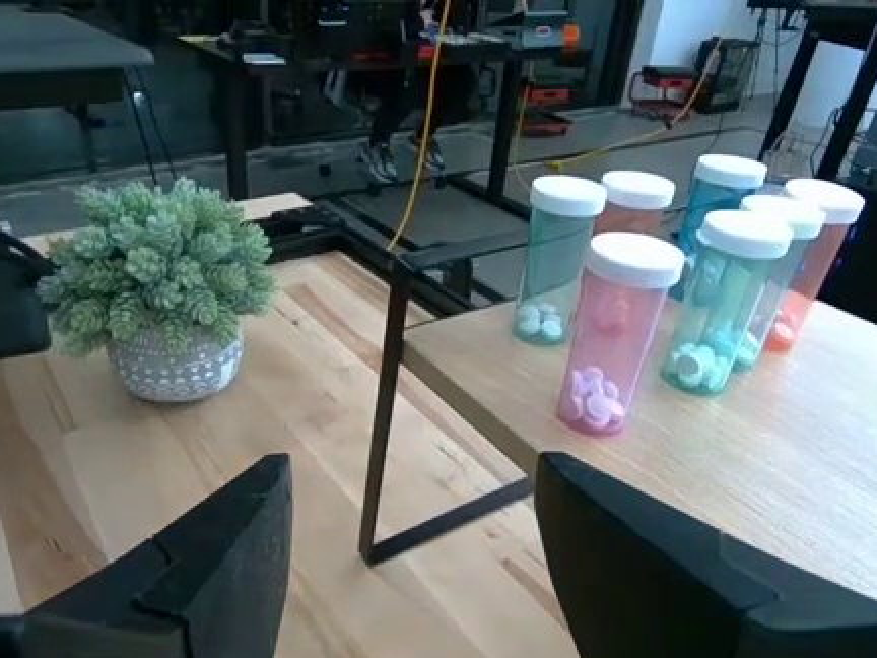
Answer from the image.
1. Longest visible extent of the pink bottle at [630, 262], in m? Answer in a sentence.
Along its longest axis, the pink bottle at [630, 262] measures 0.064 metres.
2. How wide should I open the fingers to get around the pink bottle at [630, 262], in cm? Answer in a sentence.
The breadth of the pink bottle at [630, 262] is about 2.2 centimetres.
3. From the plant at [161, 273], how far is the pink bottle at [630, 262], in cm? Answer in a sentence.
From the plant at [161, 273] to the pink bottle at [630, 262] it is 28.6 centimetres.
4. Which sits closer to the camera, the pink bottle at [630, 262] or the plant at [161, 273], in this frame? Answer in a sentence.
Between the plant at [161, 273] and the pink bottle at [630, 262], the nearer to the camera turns out to be the pink bottle.
